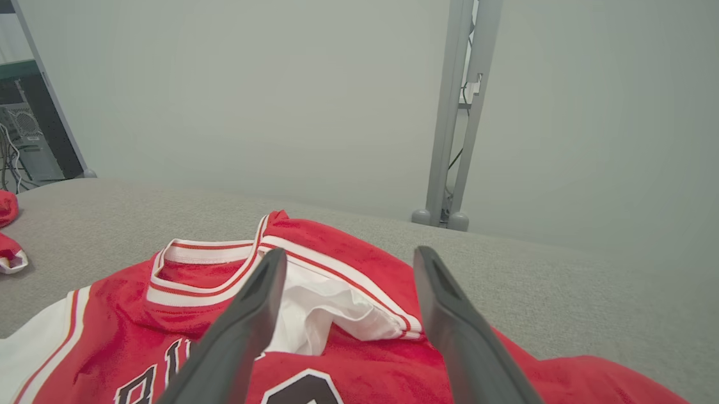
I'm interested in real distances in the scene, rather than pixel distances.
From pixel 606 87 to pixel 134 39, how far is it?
83.7 cm

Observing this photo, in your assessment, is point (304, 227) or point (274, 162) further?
point (274, 162)

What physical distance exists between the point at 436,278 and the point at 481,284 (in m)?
0.207

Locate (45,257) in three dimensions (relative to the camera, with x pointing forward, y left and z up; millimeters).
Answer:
(289, 311, -55)

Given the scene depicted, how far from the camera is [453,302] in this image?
0.266ft

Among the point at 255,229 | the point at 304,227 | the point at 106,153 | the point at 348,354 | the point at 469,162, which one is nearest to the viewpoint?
the point at 348,354

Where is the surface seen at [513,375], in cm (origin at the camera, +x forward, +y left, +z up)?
(6.3, -3.1, -3.4)

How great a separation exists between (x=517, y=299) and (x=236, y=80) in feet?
1.949

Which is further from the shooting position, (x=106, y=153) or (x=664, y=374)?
(x=106, y=153)

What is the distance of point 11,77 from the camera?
3.100ft

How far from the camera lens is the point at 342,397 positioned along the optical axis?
0.151 m

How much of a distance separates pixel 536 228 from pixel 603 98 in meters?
0.241

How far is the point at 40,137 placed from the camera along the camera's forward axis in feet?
3.436

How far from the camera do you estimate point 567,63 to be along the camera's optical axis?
1.521ft

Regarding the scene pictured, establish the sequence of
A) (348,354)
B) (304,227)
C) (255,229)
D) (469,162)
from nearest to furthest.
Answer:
1. (348,354)
2. (304,227)
3. (255,229)
4. (469,162)

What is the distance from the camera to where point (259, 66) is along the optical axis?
580 mm

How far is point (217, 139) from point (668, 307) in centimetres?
73.9

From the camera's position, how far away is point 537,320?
0.238m

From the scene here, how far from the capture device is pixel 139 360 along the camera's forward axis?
0.608 feet

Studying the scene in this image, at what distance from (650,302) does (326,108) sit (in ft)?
1.694

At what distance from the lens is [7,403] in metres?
0.153

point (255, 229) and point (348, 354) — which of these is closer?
point (348, 354)

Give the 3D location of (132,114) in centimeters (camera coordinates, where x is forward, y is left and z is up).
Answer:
(69.8, 52.3, 20.2)
